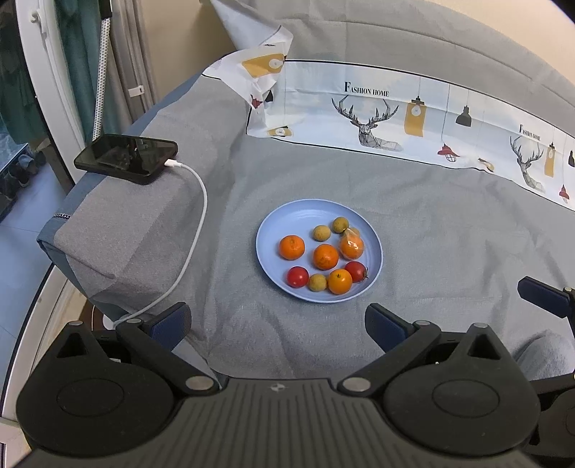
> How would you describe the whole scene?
A plate of small, colourful round items rests on grey bedding, with a strip of white fabric printed with deer and lamps behind it. A black phone with a white cable plugged in lies on raised grey fabric to the left. Black gripper parts fill the bottom of the view.
> Quick sanity check: the black phone seen at [128, 158] more than 10 cm out from the camera? True or false?
true
> What depth would a depth sensor at the camera report for the point seen at [395, 115]?
approx. 63.2 cm
> Depth order question: does the light blue plate seen at [273, 223] come after the point seen at [119, 233] going away from the camera? True or false?
true
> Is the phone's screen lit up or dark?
Dark
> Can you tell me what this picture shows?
A robot gripper is positioned over a grey fabric surface where a light blue plate holds small red, orange and olive-brown round items.
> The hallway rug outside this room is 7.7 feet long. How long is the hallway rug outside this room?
The hallway rug is 7.7 feet long.
> Find out if pixel [291, 262] is farther than 20 cm from the camera
True or false?
true
